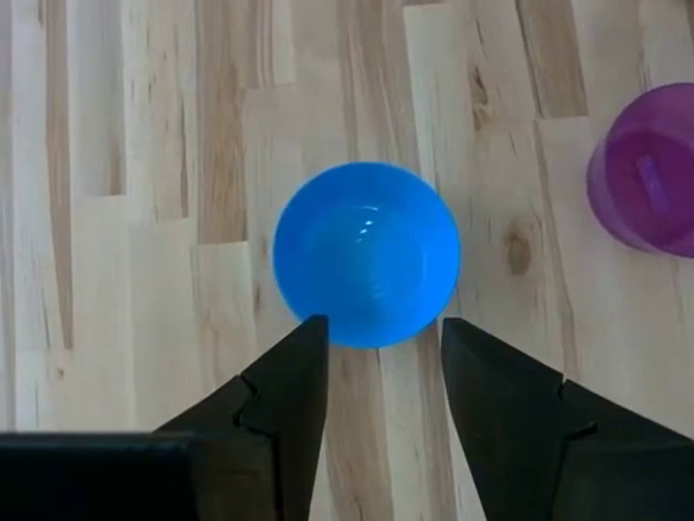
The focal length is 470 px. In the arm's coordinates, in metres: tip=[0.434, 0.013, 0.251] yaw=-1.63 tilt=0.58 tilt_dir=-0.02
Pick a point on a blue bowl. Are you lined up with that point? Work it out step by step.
Blue bowl: at (366, 248)
Where the gripper would land: (372, 368)
Gap right in the image ≈ -0.003 m
Gap up in the image ≈ 0.086 m
Image right, in the arm's axes = (cos(yaw), sin(yaw)) = (cos(-1.63), sin(-1.63)) = (-0.059, -0.998)
Image up, in the arm's axes = (-sin(yaw), cos(yaw)) = (0.998, -0.059)
Move = gap right × image right + gap up × image up = -0.003 × (-0.059, -0.998) + 0.086 × (0.998, -0.059) = (0.086, -0.002) m
Target = tip + move = (0.434, 0.013) + (0.086, -0.002) = (0.520, 0.011) m
Length of the move = √(0.086² + (-0.002)²) = 0.086 m
Lined up (within 0.02 m)? 0.086 ≥ 0.02, so no
